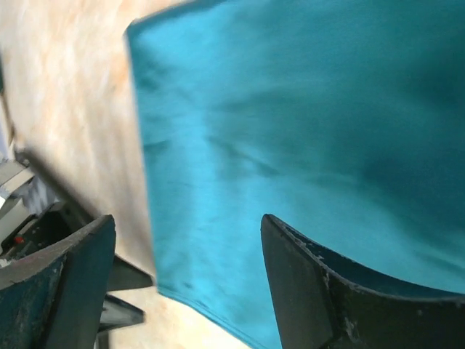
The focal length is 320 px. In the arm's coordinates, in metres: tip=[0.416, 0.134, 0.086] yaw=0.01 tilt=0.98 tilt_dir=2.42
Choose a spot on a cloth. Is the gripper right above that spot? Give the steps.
Cloth: pixel (321, 105)
Spot straight below the gripper: (273, 189)
Error right in the picture ≈ 0.026 m
Error up in the picture ≈ 0.052 m
Picture right, in the arm's axes = (cos(yaw), sin(yaw)) = (cos(0.01), sin(0.01)) = (1.000, 0.010)
Picture up, in the arm's axes = (-sin(yaw), cos(yaw)) = (-0.010, 1.000)
Move = error right · picture right + error up · picture up = 0.026 · (1.000, 0.010) + 0.052 · (-0.010, 1.000) = (0.025, 0.052) m
Target = tip + move = (0.416, 0.134) + (0.025, 0.052) = (0.441, 0.186) m
Distance to move = √(0.025² + 0.052²) = 0.058 m
Lined up (within 0.02 m)? 0.058 ≥ 0.02, so no
